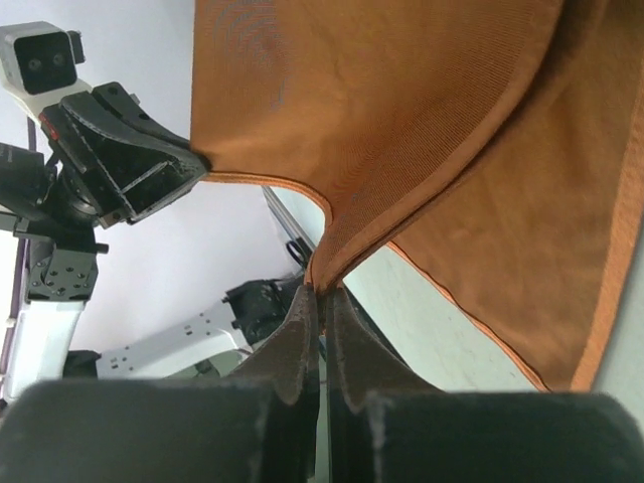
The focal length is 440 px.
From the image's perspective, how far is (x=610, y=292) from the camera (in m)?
0.155

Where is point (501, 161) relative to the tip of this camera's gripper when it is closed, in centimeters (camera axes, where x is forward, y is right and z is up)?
(3.5, 7.6, 5.1)

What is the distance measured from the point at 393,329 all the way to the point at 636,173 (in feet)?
1.138

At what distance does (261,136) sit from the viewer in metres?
0.236

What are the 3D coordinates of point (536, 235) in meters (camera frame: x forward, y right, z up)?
(0.183, 0.092, 0.002)

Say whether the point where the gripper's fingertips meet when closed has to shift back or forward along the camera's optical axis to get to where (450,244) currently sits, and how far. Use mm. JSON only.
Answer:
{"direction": "forward", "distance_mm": 108}

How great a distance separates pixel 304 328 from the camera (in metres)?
0.102

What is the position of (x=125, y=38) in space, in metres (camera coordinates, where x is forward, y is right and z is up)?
(0.662, -0.300, 0.309)

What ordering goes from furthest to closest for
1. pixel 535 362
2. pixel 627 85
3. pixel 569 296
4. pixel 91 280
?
pixel 91 280
pixel 535 362
pixel 569 296
pixel 627 85

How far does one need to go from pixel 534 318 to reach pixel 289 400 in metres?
0.199

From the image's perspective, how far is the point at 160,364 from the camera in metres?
0.590

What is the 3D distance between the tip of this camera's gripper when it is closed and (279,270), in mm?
905

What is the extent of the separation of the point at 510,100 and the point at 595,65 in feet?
0.079

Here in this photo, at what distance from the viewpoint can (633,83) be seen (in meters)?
0.115

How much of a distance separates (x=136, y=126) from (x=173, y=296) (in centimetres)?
69.4

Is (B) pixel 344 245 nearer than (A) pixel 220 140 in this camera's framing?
Yes

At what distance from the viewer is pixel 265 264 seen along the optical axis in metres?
1.020

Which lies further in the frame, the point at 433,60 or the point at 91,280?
the point at 91,280

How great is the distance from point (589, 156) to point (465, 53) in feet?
0.178

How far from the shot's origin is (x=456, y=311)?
290mm

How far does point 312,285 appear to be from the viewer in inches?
5.55

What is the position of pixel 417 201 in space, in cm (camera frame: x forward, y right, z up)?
(13.0, 2.9, 1.2)

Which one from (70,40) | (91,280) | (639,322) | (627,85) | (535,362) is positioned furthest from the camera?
(91,280)

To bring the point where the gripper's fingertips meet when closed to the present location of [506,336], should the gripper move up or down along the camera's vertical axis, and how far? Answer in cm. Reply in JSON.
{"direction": "down", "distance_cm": 3.6}

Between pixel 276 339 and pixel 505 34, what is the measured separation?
11.7 centimetres

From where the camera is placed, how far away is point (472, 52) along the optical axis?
14.8cm
